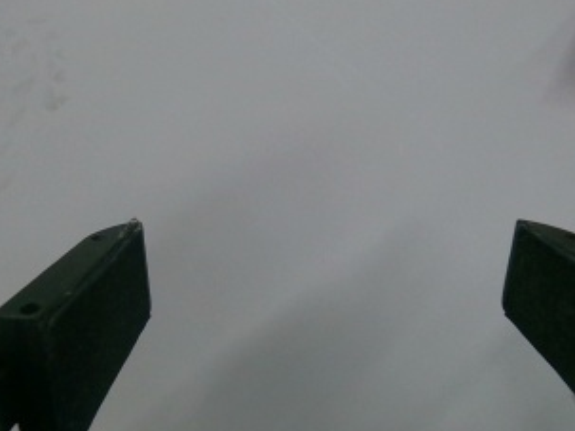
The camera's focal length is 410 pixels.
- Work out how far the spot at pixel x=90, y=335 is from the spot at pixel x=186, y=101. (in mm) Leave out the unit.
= 160
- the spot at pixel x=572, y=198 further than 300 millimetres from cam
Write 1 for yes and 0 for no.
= 0
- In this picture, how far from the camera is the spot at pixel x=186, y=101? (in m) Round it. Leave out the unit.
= 0.21
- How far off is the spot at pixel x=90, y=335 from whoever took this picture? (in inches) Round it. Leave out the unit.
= 3
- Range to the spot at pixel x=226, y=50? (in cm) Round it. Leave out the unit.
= 23
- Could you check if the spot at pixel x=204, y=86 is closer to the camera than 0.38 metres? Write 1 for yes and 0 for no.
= 1
